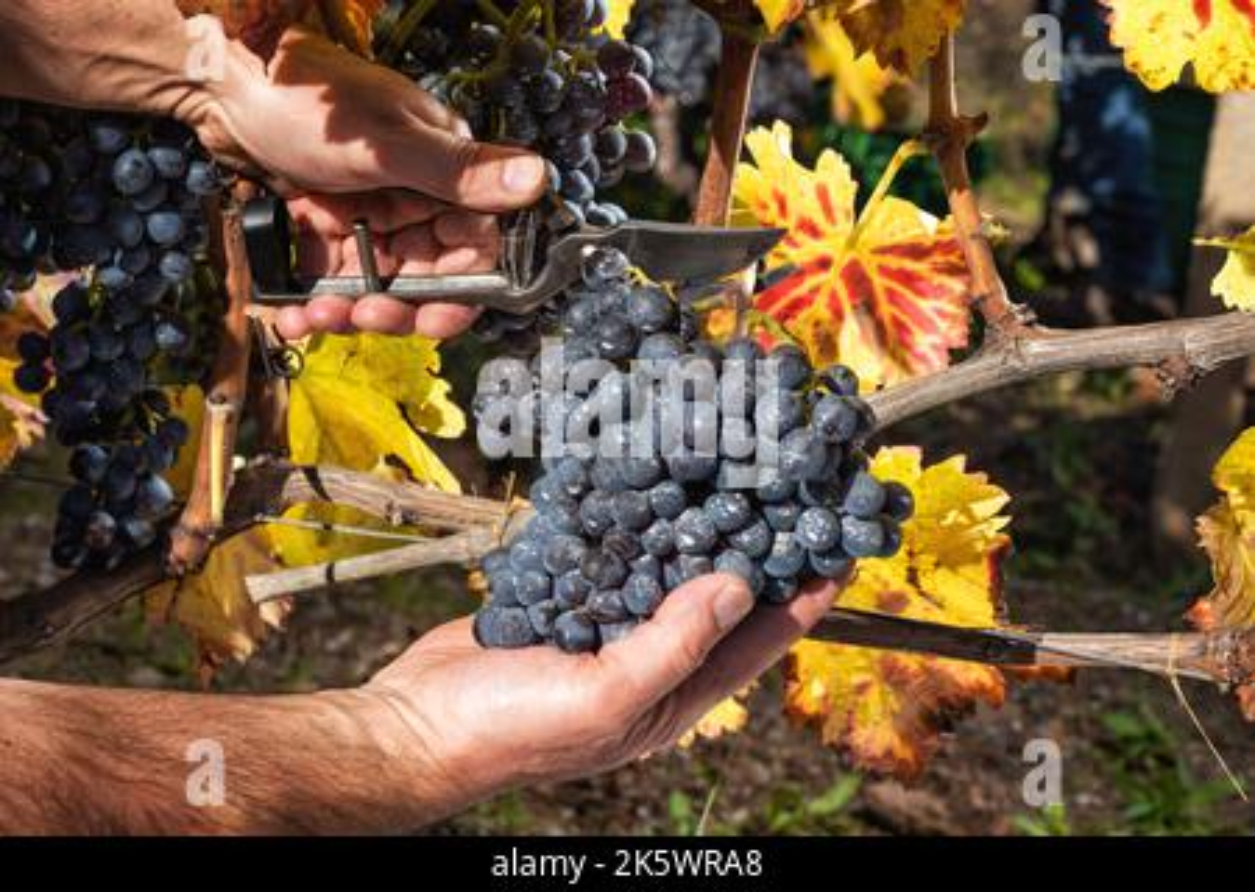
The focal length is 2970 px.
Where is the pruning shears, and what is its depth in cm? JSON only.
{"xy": [517, 263], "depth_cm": 113.4}
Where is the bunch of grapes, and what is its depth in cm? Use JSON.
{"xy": [670, 469], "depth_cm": 102.4}
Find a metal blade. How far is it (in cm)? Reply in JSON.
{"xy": [693, 249], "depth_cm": 110.8}
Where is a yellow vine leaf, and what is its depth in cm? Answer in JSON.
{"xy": [913, 589], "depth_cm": 122.4}
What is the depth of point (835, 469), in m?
1.025
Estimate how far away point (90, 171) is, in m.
1.183
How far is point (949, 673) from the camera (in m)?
1.265
